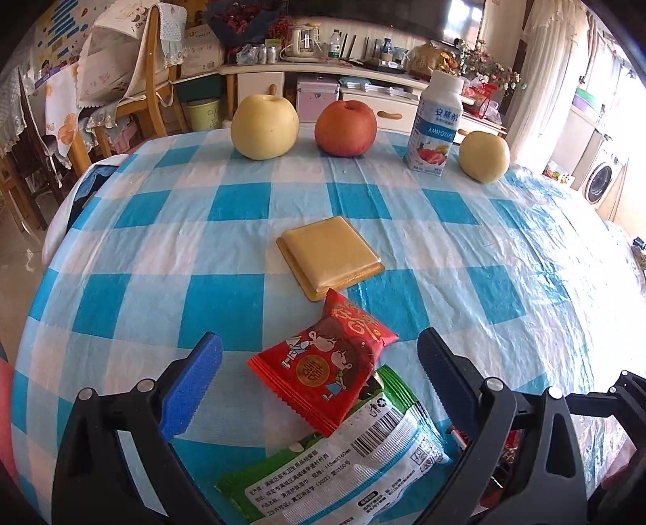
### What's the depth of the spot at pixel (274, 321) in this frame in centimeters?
15.0

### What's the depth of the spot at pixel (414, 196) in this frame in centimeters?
24.8

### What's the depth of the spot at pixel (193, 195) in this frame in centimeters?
22.1

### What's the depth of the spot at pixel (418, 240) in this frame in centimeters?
20.5

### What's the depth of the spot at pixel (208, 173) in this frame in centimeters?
24.8

